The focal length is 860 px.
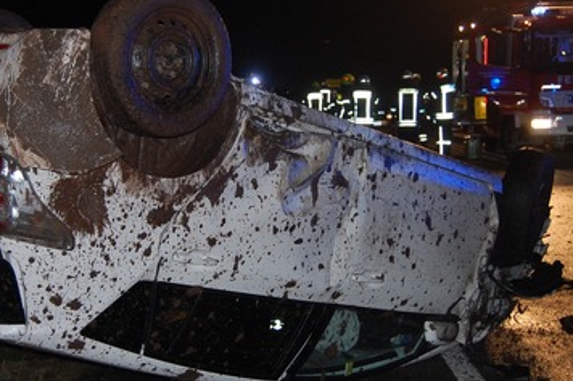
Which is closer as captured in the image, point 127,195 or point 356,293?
point 127,195

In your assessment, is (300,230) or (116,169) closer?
(116,169)

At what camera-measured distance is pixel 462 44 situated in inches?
753

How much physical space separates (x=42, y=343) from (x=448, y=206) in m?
2.13

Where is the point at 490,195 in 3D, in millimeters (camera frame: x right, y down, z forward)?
(1080, 24, 4670)

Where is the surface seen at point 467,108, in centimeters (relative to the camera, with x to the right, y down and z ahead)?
(382, -175, 1853)

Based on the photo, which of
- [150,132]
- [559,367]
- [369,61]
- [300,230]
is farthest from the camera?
[369,61]

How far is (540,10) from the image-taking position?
15981 millimetres

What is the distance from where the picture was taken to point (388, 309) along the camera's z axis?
4.06 m

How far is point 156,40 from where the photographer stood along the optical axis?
2.98m

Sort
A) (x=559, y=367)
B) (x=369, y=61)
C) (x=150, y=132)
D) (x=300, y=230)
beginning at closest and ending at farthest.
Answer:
(x=150, y=132)
(x=300, y=230)
(x=559, y=367)
(x=369, y=61)

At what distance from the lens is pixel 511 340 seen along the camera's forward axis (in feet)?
17.0

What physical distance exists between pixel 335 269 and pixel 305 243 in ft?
0.74

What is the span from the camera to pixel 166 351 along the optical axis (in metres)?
3.36

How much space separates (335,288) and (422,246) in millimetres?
601

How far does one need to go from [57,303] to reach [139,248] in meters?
0.35

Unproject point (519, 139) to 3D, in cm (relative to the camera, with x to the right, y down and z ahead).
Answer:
(434, -97, 1643)

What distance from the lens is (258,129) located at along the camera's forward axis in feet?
11.2

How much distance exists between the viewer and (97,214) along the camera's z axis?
3.03m

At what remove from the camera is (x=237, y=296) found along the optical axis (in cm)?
345

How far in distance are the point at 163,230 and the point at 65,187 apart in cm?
42

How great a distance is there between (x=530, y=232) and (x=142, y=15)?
8.88 ft

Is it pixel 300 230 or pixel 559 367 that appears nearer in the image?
pixel 300 230
